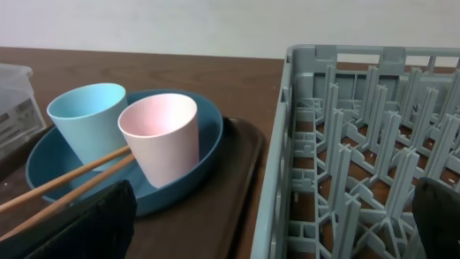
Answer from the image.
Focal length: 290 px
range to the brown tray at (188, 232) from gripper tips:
21.0 centimetres
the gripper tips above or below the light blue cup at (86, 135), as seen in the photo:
below
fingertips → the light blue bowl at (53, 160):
32.2 centimetres
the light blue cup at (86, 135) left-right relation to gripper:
left
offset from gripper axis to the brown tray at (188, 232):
left: 7.5 centimetres, then down: 15.5 centimetres
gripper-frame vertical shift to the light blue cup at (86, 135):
down: 8.3 centimetres
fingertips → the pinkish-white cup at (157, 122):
25.1 centimetres
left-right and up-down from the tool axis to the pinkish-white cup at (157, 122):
left: 12.2 centimetres, then down: 8.3 centimetres
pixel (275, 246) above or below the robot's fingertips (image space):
below
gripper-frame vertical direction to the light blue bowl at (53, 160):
down
